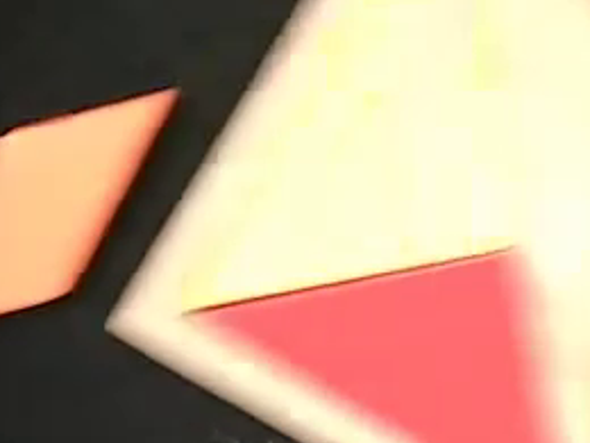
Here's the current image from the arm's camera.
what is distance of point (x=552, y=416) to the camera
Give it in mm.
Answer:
224mm
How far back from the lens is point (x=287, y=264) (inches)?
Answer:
8.4in
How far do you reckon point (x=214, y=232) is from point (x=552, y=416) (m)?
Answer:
0.085m
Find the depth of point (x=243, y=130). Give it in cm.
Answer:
20.8cm
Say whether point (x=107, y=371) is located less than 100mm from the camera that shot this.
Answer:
nope
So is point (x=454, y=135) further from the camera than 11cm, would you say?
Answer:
yep
